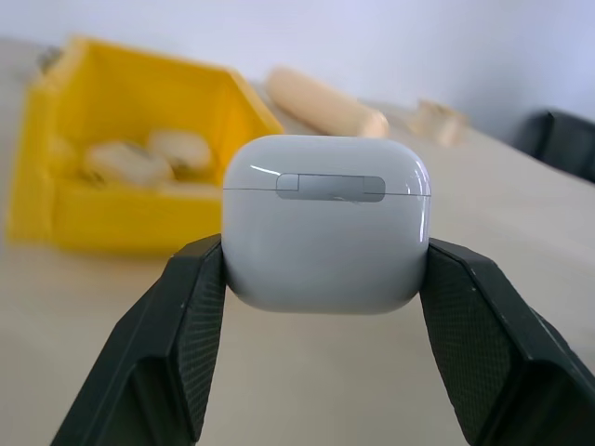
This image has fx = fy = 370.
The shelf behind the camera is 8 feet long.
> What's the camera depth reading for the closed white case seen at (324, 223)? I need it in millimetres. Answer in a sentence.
The depth at the closed white case seen at (324, 223) is 85 mm.
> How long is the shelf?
The shelf is 8 feet long.
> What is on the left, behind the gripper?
A yellow bin
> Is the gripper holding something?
Yes, the gripper is holding something.
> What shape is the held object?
It is a rectangle with rounded corners.
